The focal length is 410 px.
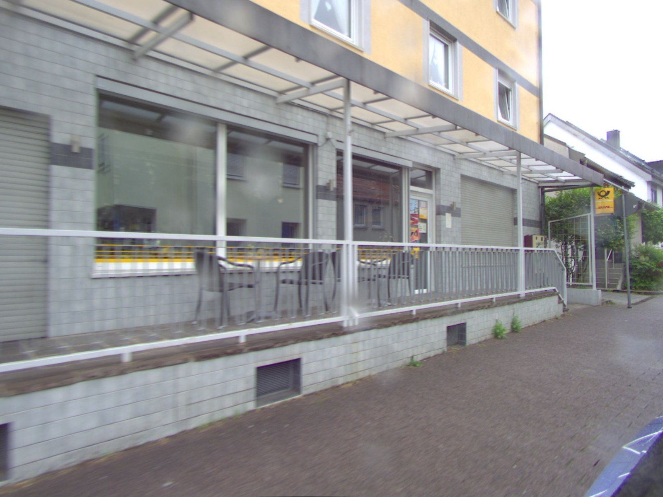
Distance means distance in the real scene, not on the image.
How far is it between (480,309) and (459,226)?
2.94 m

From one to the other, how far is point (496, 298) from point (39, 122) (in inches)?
269

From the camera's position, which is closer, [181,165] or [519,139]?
[181,165]

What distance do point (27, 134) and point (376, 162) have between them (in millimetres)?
5587

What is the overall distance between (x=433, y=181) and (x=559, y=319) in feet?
12.3

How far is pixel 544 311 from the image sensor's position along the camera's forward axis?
8411mm

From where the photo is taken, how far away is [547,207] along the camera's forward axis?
41.3 feet

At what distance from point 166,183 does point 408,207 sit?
571 cm

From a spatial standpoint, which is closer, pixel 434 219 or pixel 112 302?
pixel 112 302

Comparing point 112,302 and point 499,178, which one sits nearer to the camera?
point 112,302

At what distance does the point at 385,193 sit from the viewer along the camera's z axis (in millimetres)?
8355

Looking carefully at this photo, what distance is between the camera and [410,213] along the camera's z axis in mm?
8086

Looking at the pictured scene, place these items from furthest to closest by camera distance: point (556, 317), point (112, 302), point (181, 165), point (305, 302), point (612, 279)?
point (612, 279), point (556, 317), point (181, 165), point (305, 302), point (112, 302)

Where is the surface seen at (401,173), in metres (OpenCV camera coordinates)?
(1.35, -1.41, 8.12)

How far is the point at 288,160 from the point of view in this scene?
830cm

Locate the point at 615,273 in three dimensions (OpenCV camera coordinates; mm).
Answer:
(11025, 927, 16746)

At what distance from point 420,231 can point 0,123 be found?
7.06 metres

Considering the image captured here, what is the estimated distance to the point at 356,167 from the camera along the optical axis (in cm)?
897

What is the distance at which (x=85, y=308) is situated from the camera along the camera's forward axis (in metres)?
3.94

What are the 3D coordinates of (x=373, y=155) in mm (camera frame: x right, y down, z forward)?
(725, -1558, 7151)

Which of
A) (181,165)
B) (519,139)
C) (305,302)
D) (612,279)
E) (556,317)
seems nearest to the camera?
(305,302)

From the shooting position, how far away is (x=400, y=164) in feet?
25.9

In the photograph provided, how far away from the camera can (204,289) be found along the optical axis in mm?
4602
